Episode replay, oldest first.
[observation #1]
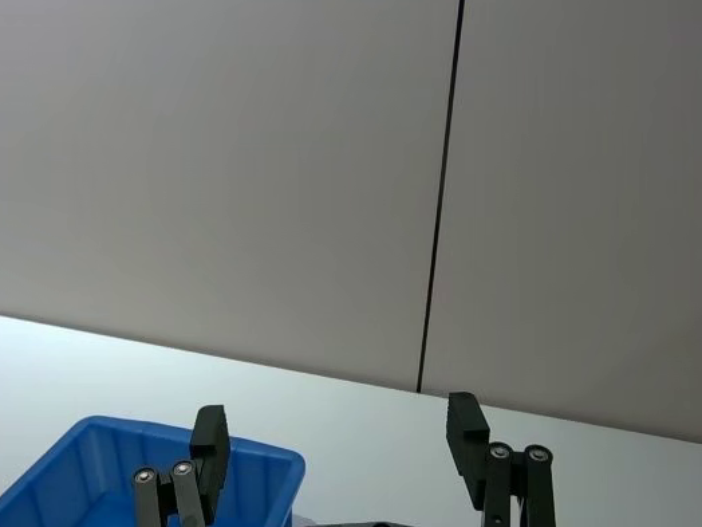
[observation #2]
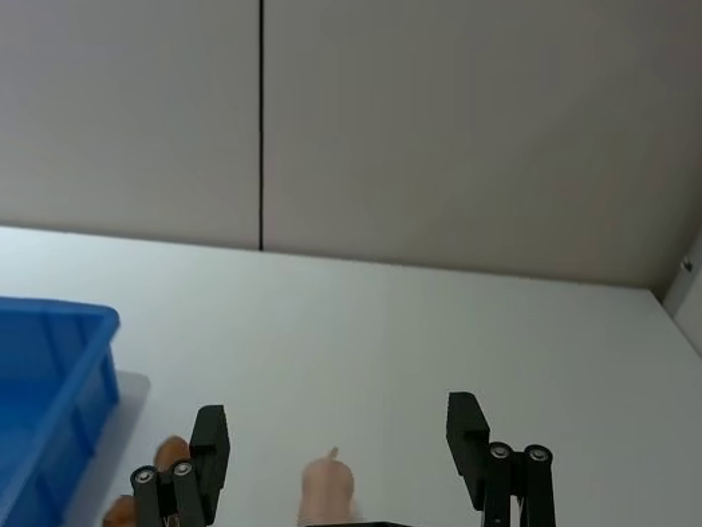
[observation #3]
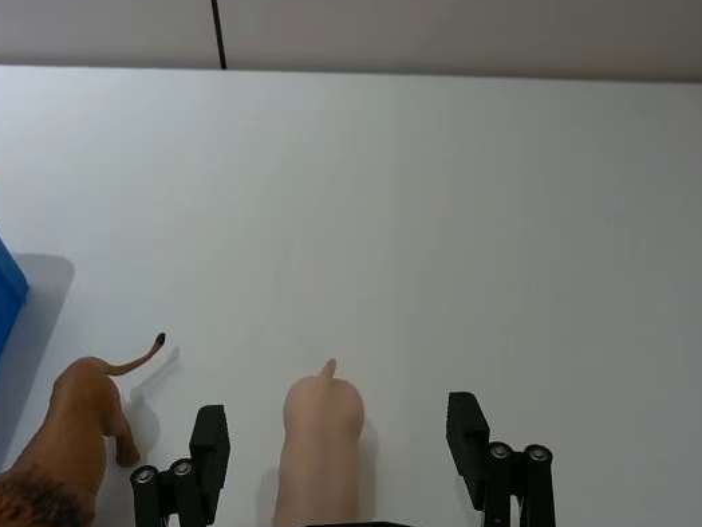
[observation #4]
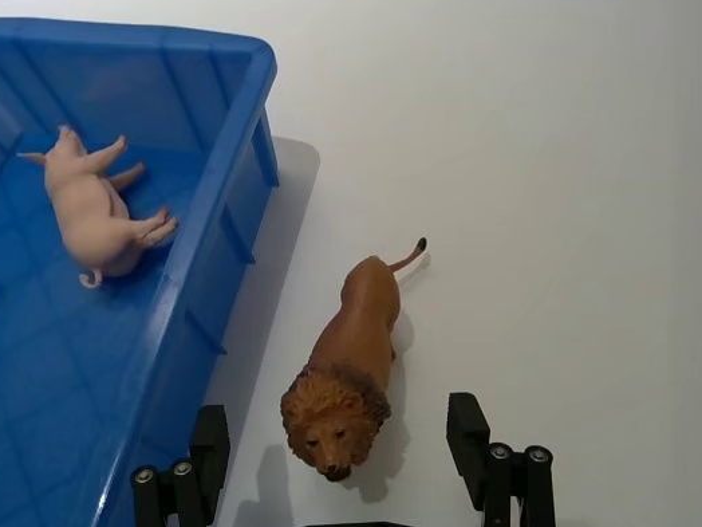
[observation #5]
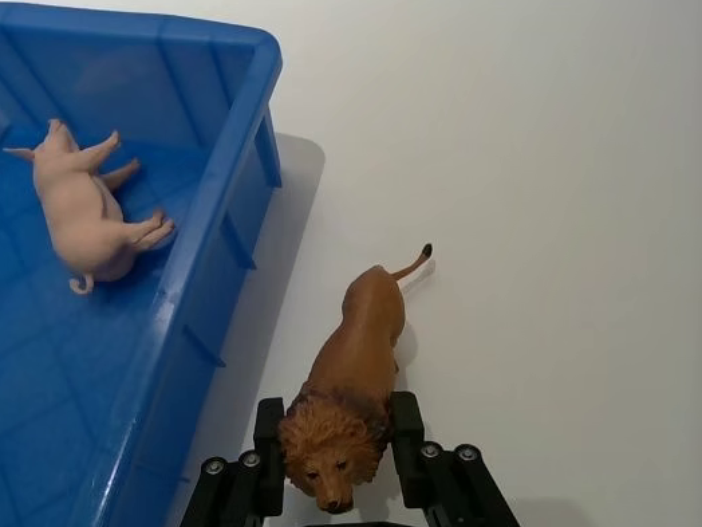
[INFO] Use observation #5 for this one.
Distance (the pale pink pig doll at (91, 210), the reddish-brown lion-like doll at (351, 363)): 134 millimetres
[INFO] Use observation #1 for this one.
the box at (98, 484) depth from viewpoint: 393 millimetres
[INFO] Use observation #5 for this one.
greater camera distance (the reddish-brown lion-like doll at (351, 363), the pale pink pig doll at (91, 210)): the pale pink pig doll
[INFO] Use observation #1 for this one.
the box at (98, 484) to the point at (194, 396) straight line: 154 millimetres
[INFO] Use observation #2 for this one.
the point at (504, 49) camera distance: 465 millimetres
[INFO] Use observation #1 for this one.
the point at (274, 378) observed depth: 576 millimetres
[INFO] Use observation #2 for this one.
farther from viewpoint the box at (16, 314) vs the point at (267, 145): the point at (267, 145)
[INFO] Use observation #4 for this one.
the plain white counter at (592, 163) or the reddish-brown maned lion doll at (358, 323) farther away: the plain white counter
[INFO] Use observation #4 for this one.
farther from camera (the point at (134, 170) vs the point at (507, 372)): the point at (134, 170)
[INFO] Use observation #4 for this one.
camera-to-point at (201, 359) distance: 211 millimetres
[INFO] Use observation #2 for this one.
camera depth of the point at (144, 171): 536 millimetres
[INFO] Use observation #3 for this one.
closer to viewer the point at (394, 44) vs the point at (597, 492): the point at (597, 492)
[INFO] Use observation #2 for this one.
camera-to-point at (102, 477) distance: 322 millimetres
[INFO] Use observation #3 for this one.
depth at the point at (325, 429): 188 millimetres
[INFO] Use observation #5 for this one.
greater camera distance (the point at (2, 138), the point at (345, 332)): the point at (2, 138)
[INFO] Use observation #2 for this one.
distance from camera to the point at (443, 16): 454 millimetres
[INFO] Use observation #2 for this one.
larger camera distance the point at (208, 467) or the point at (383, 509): the point at (383, 509)
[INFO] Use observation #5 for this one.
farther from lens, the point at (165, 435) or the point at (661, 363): the point at (661, 363)
